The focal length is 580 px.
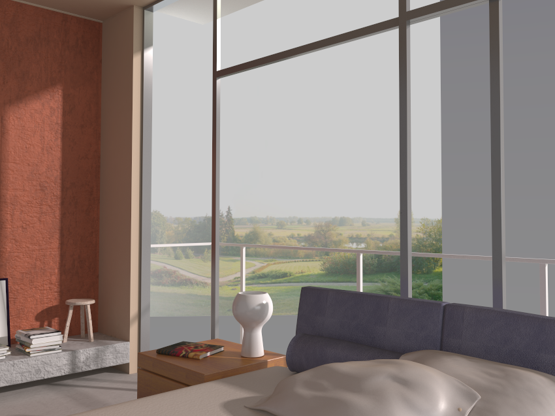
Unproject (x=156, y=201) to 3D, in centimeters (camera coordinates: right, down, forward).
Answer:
(-453, -25, 2172)

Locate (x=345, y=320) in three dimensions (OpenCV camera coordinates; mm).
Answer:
(328, 541, 2786)

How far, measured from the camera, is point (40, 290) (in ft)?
16.4

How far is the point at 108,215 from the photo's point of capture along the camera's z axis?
5248 millimetres

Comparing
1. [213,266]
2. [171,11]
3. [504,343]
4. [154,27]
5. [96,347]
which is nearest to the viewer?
[504,343]

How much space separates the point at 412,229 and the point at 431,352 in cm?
2059

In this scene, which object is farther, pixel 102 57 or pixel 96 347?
pixel 102 57

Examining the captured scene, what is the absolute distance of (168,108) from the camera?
21.8 metres

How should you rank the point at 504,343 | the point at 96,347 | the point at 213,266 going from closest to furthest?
the point at 504,343, the point at 213,266, the point at 96,347

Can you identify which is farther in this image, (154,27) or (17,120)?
(154,27)

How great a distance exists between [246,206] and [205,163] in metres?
2.23

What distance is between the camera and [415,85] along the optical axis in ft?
73.7

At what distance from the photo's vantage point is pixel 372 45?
22376 mm

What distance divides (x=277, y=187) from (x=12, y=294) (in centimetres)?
1739

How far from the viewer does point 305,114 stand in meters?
22.2

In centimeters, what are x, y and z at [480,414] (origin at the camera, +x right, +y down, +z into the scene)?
(65, 66, 187)

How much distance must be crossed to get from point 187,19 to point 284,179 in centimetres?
1675

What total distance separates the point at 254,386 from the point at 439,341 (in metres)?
0.83

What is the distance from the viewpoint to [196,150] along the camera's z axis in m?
21.9

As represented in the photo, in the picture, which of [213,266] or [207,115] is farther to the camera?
[207,115]

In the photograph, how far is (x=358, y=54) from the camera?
879 inches

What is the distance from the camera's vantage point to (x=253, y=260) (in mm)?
21921

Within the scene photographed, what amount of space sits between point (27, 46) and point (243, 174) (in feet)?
55.9
